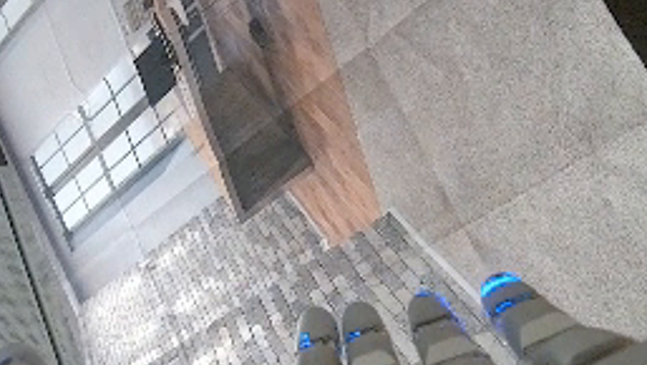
### I need the actual distance from the spot at pixel 242,328 to the spot at pixel 570,142, not the on-screen one. Tell me briefly.
41.3cm or so.

### Let me know the depth of the spot at pixel 534,6. Tell me briefly.
Somewhere near 62.1cm.

### How far back from the lens is the spot at pixel 298,142? Tell me briefly.
I'd estimate 70.4cm.

### Camera-to-spot at pixel 96,303 range? Tell me briefly.
It's 81.2cm away.

### Estimate the camera's range to the spot at pixel 570,142. Tell me briefly.
Estimated at 59.5cm.

### How far into the scene is the spot at pixel 167,117, counting from the camera? Tell me briefly.
I'd estimate 78.6cm.

